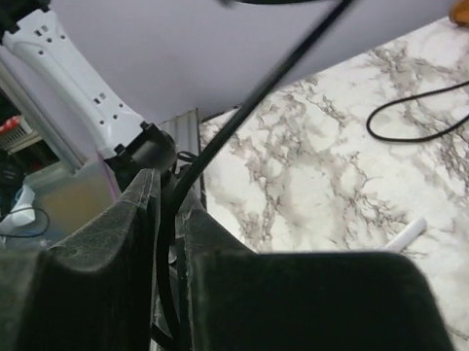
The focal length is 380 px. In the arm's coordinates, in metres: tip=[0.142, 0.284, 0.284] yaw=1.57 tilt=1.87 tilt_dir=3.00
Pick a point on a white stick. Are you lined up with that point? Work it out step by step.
White stick: at (416, 227)
Where the gripper would land if lowered vertically: below the image
Error right in the image ~ 0.139 m
Error up in the image ~ 0.158 m
Image right, in the arm's axes = (cos(yaw), sin(yaw)) = (cos(1.57), sin(1.57)) = (0.001, 1.000)
Image up, in the arm's axes = (-sin(yaw), cos(yaw)) = (-1.000, 0.001)
Move = error right * image right + error up * image up = 0.139 * (0.001, 1.000) + 0.158 * (-1.000, 0.001) = (-0.158, 0.139) m
New position = tip + move = (0.142, 0.284) + (-0.158, 0.139) = (-0.016, 0.423) m
Length of the move = sqrt((-0.158)**2 + 0.139**2) = 0.210 m
Lined up (within 0.02 m)? 0.210 >= 0.02, so no
